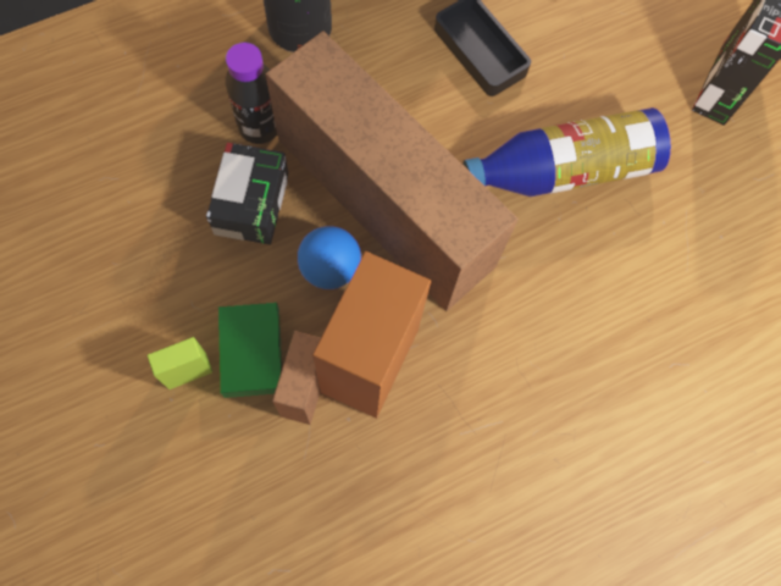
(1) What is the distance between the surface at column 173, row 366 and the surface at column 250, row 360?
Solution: 6.9 cm
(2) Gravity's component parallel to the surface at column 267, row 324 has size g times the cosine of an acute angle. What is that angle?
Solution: 90°
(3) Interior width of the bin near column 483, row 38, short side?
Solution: 4.4 cm
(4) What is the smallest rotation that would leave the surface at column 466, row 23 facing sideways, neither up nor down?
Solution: 90°
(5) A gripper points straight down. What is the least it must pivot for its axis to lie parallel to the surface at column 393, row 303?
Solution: 90°
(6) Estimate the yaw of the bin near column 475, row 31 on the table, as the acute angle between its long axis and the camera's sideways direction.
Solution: 55°
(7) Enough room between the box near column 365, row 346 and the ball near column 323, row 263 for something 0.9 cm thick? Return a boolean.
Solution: true
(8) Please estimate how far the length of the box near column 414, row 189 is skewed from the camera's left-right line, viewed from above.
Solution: 47°
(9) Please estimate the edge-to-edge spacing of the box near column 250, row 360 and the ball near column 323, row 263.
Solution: 3.3 cm
